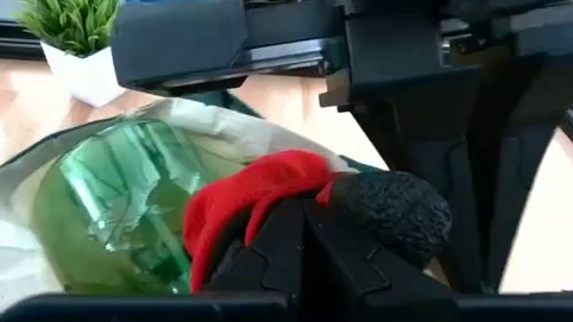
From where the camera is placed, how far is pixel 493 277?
0.396 feet

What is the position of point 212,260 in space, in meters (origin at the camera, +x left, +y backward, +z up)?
(0.019, -0.100, -0.026)

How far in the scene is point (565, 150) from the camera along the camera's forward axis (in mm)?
426

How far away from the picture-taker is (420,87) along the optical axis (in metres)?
0.095

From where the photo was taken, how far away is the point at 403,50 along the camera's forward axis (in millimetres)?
95

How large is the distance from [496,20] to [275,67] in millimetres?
59

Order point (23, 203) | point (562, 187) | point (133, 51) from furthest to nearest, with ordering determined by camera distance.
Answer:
1. point (562, 187)
2. point (23, 203)
3. point (133, 51)

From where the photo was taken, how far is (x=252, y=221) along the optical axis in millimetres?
99

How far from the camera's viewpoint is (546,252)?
0.325 metres

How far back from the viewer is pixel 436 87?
96mm

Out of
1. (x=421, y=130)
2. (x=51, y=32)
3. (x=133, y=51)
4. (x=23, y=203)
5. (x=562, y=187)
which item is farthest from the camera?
(x=562, y=187)

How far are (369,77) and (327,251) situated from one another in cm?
4.3

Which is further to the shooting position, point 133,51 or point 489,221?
point 489,221

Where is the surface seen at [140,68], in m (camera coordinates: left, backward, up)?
(0.033, -0.086, 0.021)

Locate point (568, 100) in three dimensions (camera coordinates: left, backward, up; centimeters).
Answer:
(-7.3, -10.4, 1.6)

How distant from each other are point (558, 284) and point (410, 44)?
0.978 ft

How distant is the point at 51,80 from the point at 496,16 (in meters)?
0.484

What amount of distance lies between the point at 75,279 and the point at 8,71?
17.68 inches

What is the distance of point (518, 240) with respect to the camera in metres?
0.331

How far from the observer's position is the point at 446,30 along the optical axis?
112 millimetres

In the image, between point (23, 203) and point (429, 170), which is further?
point (23, 203)

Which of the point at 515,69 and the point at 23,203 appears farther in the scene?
the point at 23,203
